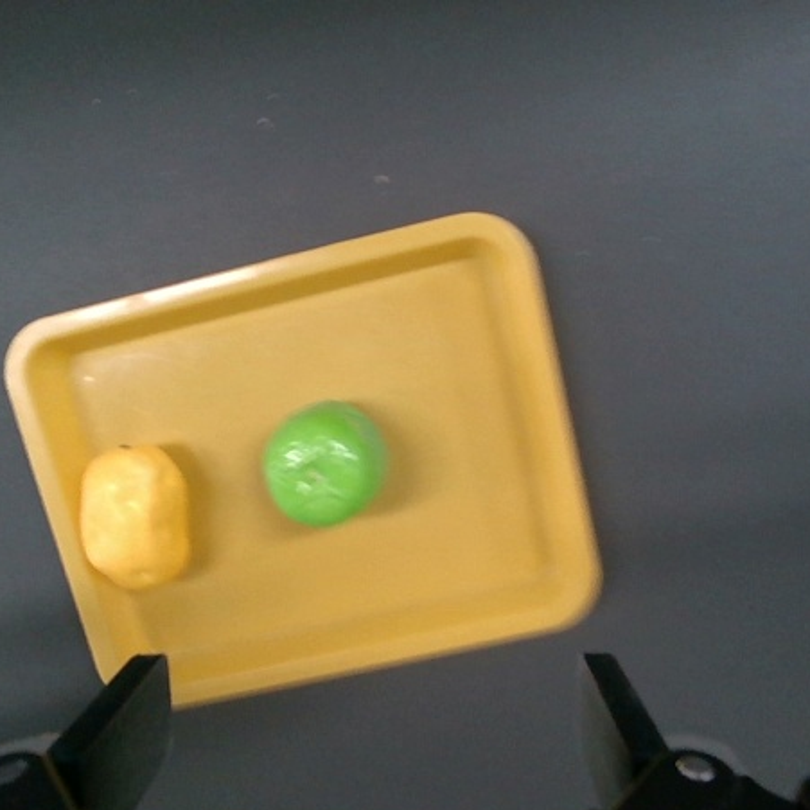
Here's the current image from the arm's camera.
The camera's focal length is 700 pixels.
Query: What does the tray measure across?
(A) 21.2 in
(B) 12.9 in
Result: B
Query: In this picture, how far from the camera is the tray?
(A) 17.5 in
(B) 8.4 in
Result: A
